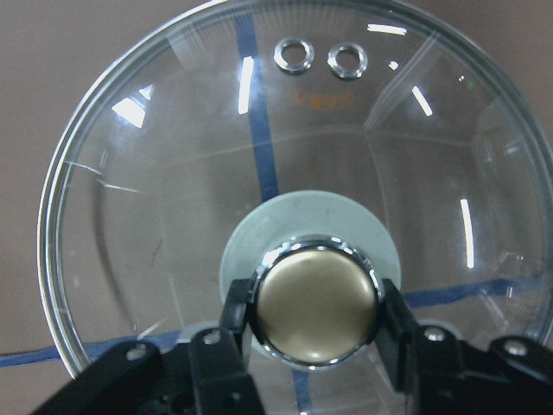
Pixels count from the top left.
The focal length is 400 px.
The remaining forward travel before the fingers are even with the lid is 7.9 cm.
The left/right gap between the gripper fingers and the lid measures 3.2 cm left.
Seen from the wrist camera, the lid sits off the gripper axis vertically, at 8.0 cm up.
